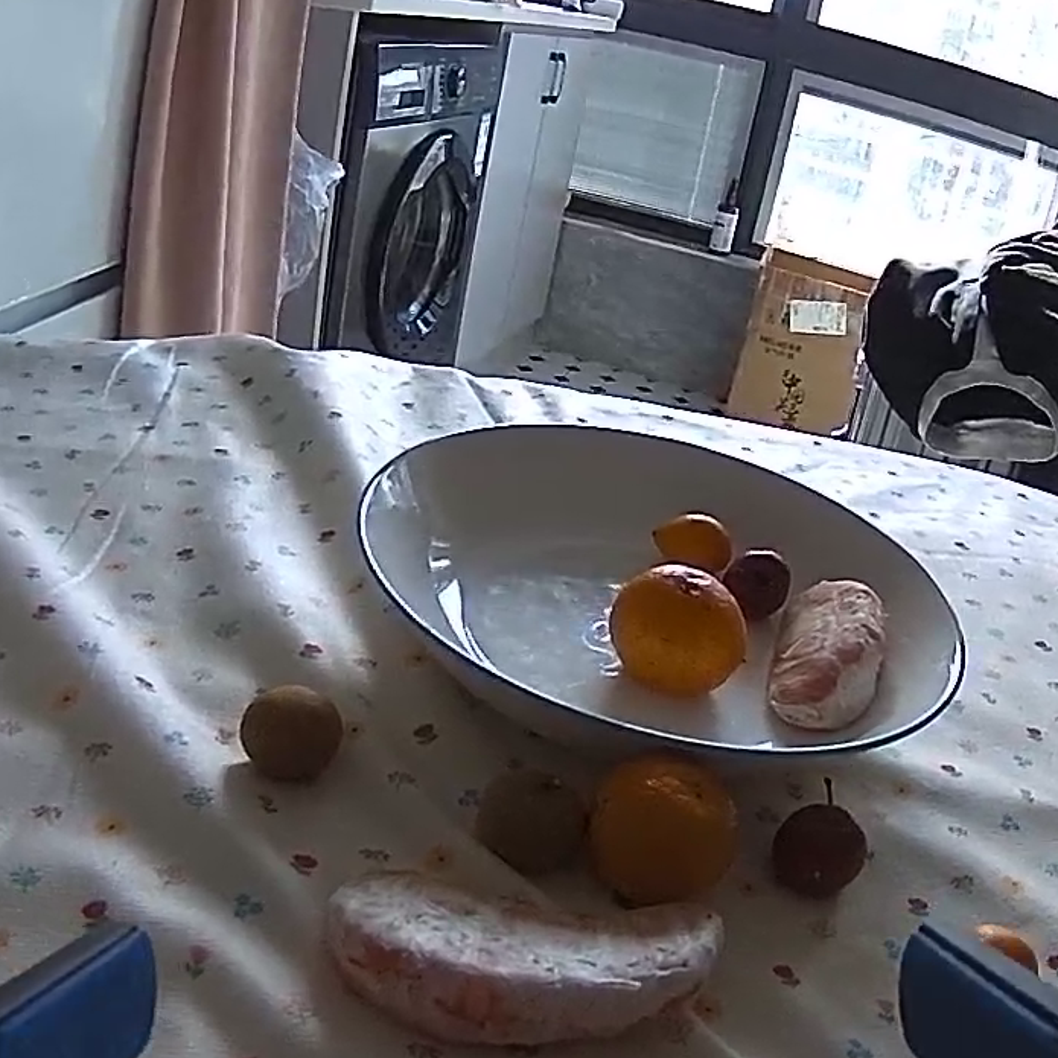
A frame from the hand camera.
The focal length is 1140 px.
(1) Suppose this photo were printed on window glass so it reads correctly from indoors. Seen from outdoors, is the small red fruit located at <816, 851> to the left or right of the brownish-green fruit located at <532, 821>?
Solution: left
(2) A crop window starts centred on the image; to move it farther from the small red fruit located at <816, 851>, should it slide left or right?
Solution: left
